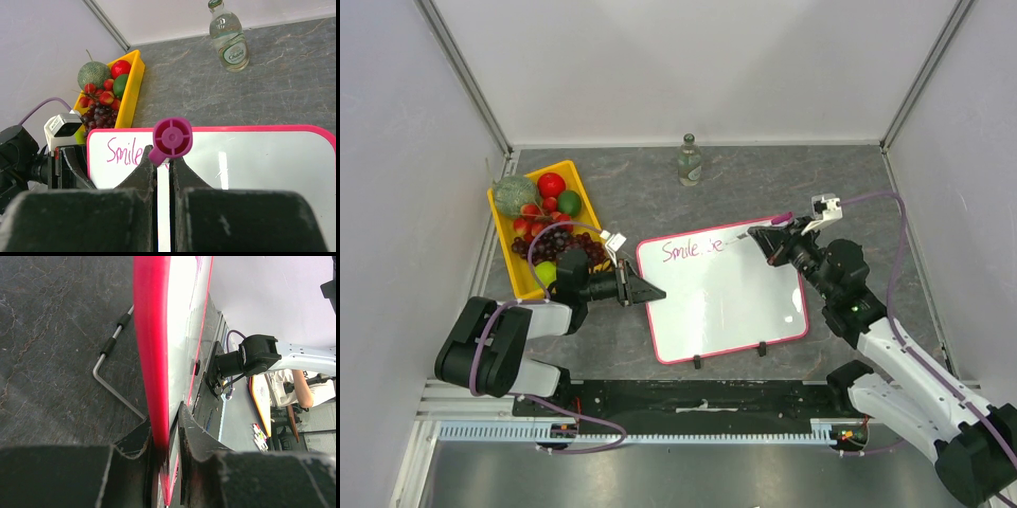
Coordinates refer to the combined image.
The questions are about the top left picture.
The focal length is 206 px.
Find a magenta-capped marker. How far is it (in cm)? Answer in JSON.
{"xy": [171, 138], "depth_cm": 8.8}
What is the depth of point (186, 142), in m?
0.09
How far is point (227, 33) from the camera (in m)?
0.42
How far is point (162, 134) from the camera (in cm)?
8.8
